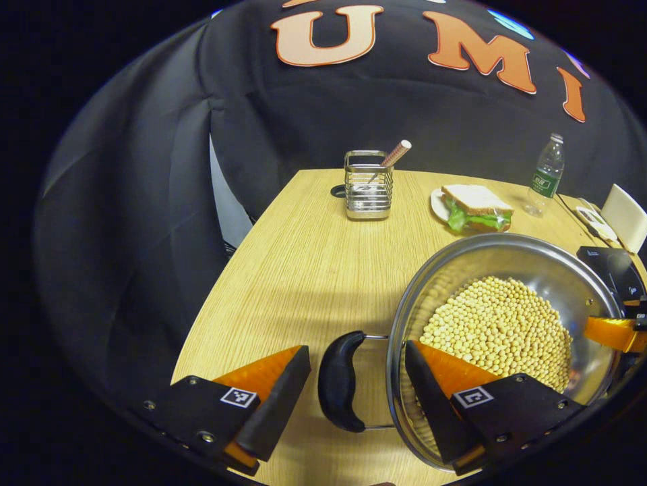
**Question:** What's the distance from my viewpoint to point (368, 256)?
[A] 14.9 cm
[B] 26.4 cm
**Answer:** B

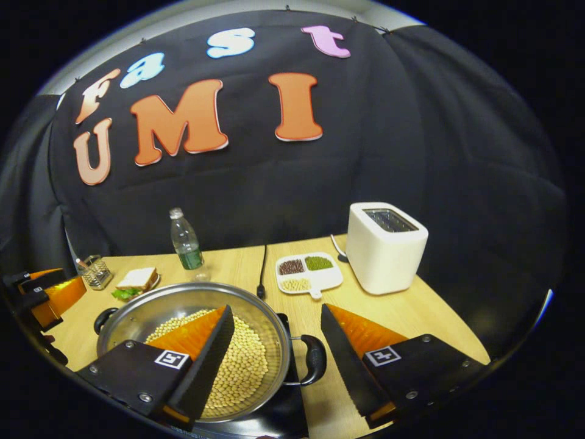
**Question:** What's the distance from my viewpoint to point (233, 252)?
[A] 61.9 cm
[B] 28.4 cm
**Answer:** A

